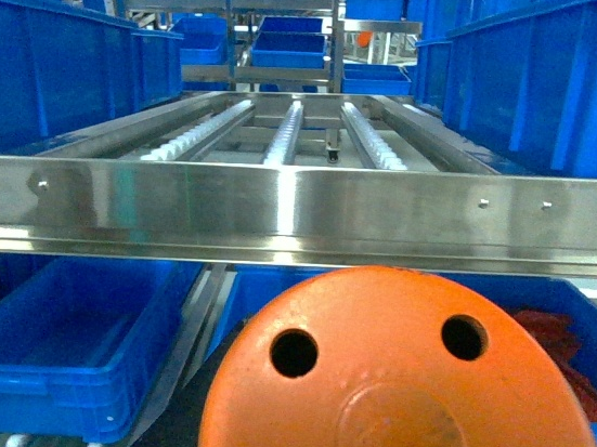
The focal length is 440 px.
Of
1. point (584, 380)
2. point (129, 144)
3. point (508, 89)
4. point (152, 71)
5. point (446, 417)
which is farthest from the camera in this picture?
point (152, 71)

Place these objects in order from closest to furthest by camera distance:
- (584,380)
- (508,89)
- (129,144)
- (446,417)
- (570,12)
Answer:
(446,417), (570,12), (508,89), (129,144), (584,380)

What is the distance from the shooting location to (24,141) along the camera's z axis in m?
0.496

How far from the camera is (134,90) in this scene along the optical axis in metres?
0.802

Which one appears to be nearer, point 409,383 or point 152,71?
point 409,383

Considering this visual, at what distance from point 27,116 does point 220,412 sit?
54.6 centimetres

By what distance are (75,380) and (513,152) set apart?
0.715 m

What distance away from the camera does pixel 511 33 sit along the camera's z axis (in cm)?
52.3

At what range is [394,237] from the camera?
411 mm

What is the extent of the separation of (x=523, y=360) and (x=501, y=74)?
57.4cm

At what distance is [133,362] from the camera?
30.31 inches

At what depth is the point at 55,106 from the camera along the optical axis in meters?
0.556

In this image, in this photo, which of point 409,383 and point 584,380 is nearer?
point 409,383

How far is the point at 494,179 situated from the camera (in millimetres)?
387

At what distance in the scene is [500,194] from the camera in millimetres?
391

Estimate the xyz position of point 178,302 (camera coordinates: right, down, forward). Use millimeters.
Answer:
(-298, 198, 1075)

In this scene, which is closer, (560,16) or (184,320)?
(560,16)

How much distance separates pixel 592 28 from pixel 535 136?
4.60 inches

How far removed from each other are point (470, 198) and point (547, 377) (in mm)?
346

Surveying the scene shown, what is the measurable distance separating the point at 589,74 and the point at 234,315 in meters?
0.719

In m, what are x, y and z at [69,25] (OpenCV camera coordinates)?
(-0.304, -0.264, 0.581)

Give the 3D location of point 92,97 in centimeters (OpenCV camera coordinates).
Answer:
(-31.6, -19.3, 66.8)

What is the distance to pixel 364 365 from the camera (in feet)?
0.234
